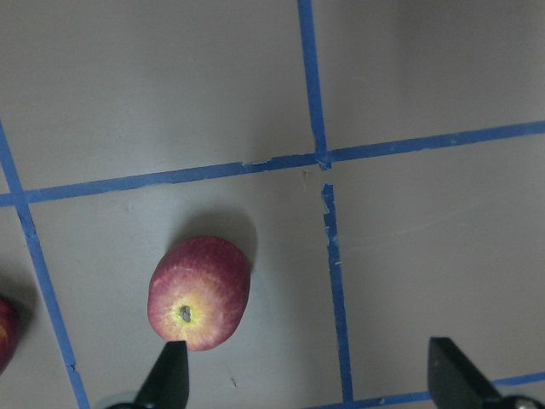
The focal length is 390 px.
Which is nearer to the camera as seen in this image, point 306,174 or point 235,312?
point 235,312

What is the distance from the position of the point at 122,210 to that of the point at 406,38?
251 millimetres

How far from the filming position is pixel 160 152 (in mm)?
301

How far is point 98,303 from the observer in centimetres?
33.4

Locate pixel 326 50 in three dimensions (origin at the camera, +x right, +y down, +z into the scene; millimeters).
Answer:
(38, -113, 287)

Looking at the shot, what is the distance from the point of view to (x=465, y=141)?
309 millimetres

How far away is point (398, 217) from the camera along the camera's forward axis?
12.77 inches

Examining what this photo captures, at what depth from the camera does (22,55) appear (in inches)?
10.93

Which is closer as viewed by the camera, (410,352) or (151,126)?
(151,126)

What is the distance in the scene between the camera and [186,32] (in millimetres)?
279

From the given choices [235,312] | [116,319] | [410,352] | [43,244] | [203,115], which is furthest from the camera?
[410,352]

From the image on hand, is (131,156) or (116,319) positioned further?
(116,319)

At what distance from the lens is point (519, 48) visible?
0.958 feet

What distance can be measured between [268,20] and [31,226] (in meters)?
0.241

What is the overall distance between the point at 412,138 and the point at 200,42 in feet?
0.572

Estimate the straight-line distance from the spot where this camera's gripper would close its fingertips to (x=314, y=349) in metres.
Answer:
0.210

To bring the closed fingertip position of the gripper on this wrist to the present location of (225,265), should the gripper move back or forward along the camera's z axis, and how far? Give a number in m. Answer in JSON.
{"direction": "forward", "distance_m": 0.118}

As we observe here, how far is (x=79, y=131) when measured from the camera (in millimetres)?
294

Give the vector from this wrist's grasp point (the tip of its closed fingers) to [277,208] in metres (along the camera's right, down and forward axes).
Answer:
(-0.010, -0.056, 0.157)

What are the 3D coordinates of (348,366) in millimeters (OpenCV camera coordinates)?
(68, 147, 362)

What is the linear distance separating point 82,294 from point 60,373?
0.274ft

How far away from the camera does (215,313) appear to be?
0.267 meters

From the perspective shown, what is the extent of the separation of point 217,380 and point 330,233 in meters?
0.171

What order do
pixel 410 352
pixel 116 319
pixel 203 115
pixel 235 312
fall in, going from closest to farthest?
1. pixel 235 312
2. pixel 203 115
3. pixel 116 319
4. pixel 410 352

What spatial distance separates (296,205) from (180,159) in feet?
0.322

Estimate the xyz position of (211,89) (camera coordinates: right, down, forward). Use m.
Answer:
(-0.046, -0.086, 0.290)

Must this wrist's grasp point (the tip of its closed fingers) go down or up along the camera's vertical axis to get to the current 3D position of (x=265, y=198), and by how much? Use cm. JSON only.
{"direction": "up", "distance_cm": 6.3}
